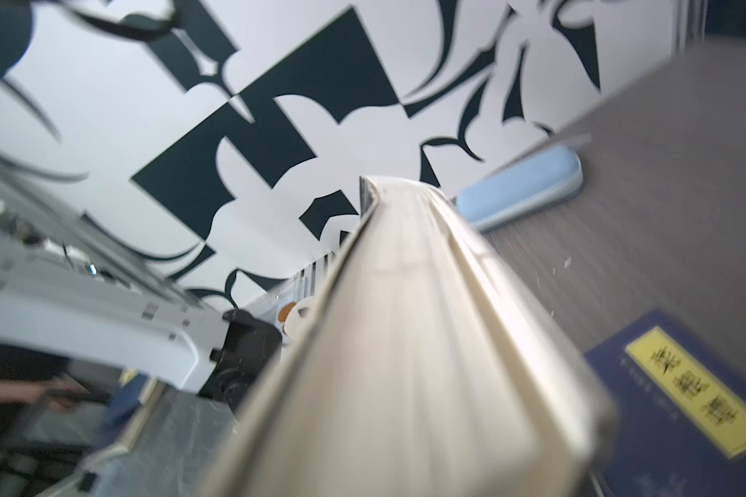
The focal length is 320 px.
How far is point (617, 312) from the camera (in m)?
0.312
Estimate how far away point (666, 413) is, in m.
0.234
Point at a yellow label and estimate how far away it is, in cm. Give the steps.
Pixel: (725, 419)
Endpoints: (682, 410), (713, 376)
Span in the image = √((713 - 682)² + (410 - 376)²) = 46 px
Real span ≈ 3.4 cm
Distance = focal length × real span / span in the image = 320 × 3.4 / 46 = 23.7 cm
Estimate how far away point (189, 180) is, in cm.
53.2
